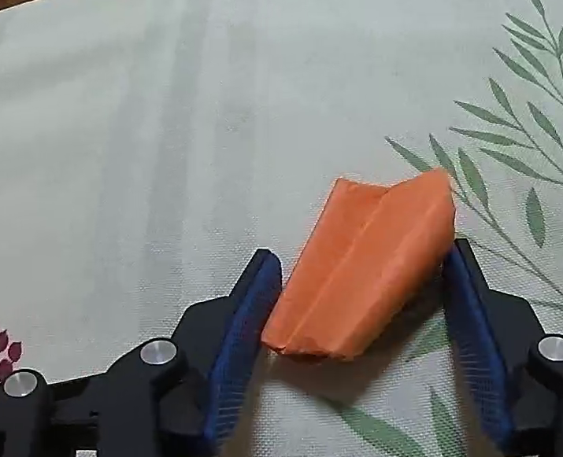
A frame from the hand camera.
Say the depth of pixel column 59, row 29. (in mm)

I'd estimate 215mm.

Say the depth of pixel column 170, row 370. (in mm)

I'd estimate 82mm.

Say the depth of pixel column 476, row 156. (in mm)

I'd estimate 142mm.

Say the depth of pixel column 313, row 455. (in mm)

I'd estimate 109mm.

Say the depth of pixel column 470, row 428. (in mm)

I'd estimate 104mm.

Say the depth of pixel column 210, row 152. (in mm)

I'd estimate 159mm.

